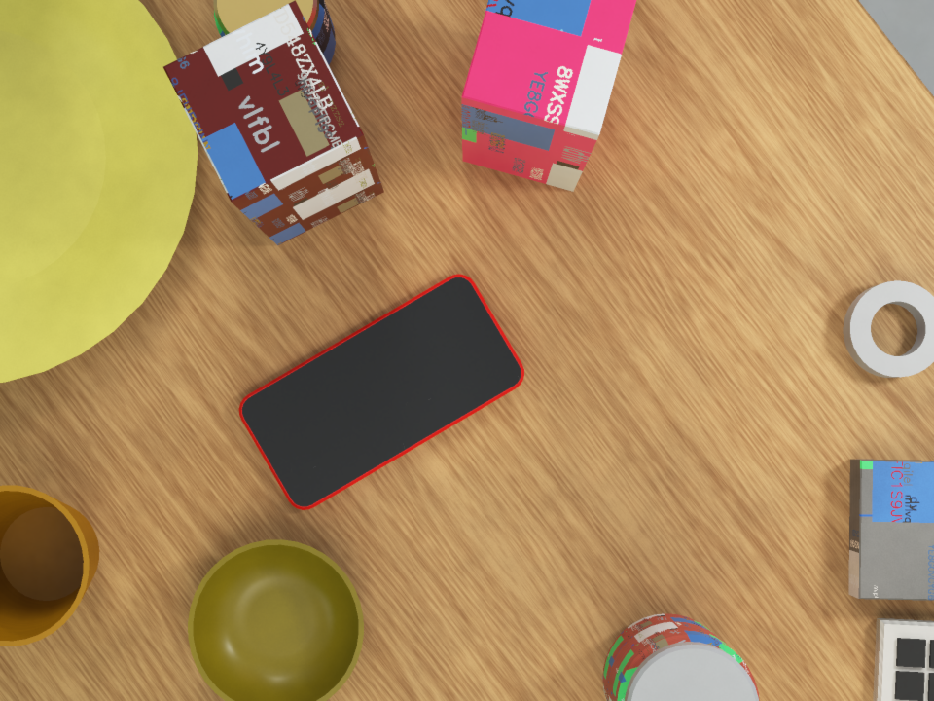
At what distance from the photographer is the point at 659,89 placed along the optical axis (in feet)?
3.375

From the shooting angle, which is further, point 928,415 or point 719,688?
point 928,415

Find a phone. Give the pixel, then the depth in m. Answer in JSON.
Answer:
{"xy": [381, 391], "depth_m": 1.013}

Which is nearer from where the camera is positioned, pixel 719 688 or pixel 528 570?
pixel 719 688

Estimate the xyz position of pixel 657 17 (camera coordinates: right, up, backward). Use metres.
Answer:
(0.113, 0.198, -1.030)

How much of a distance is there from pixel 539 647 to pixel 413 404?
0.161 m

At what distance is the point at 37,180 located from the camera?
1022 millimetres

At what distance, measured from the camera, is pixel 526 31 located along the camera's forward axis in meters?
0.825

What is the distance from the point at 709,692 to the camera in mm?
892

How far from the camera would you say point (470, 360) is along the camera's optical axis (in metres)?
1.014

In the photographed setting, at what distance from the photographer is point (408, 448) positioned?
101.2 cm

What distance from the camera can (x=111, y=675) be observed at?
1.014 metres

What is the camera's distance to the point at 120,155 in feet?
3.347

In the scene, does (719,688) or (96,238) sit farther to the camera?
(96,238)

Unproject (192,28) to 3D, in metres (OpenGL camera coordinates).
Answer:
(-0.163, 0.191, -1.030)

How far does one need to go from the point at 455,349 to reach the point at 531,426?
0.211 ft

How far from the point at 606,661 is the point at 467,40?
0.373m

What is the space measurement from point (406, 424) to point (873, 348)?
0.274 m
